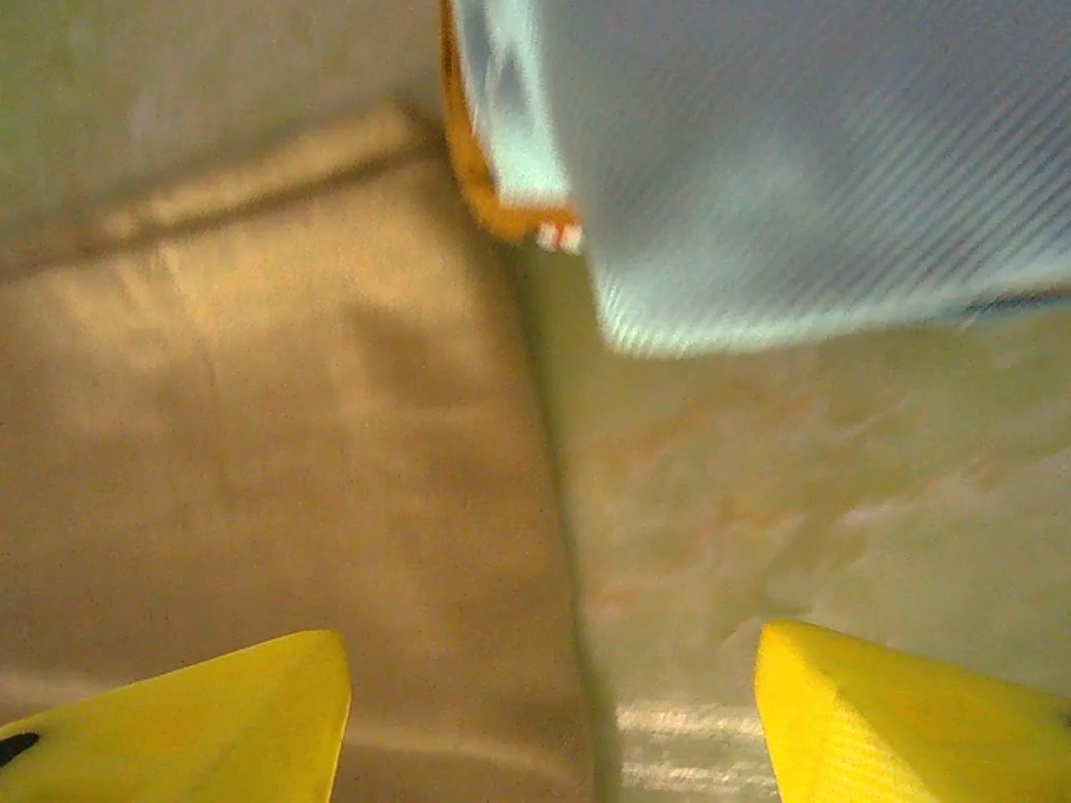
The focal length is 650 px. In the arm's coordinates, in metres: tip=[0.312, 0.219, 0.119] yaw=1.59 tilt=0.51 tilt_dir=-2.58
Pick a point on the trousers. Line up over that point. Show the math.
Trousers: pixel (251, 452)
Where the gripper would land: (649, 524)
Offset right in the image ≈ -0.137 m
Offset up in the image ≈ 0.022 m
Image right, in the arm's axes = (cos(yaw), sin(yaw)) = (cos(1.59), sin(1.59)) = (-0.019, 1.000)
Image up, in the arm's axes = (-sin(yaw), cos(yaw)) = (-1.000, -0.019)
Move = offset right · image right + offset up · image up = -0.137 · (-0.019, 1.000) + 0.022 · (-1.000, -0.019) = (-0.019, -0.137) m
Target = tip + move = (0.312, 0.219) + (-0.019, -0.137) = (0.293, 0.082) m
Distance to move = √((-0.019)² + (-0.137)²) = 0.138 m
Already lined up (within 0.02 m)? 0.138 ≥ 0.02, so no
